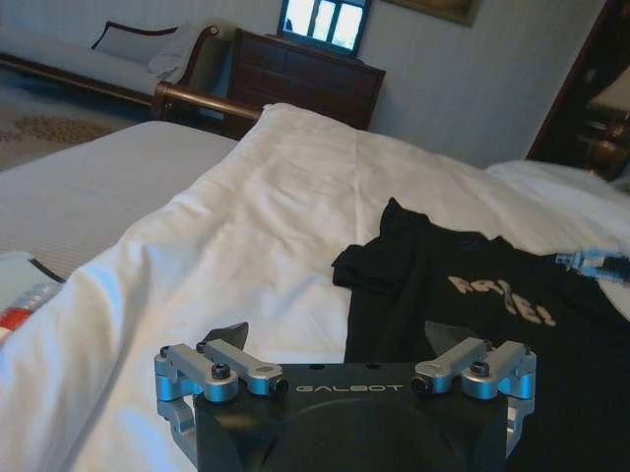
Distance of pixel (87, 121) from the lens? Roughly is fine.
Around 109 inches.
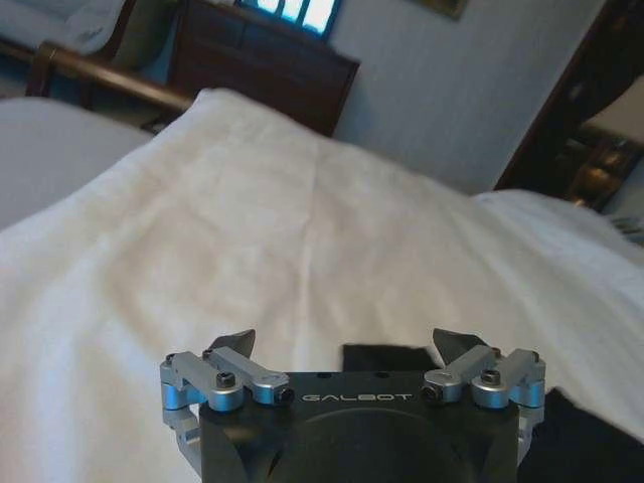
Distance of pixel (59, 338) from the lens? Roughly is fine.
Around 11 inches.
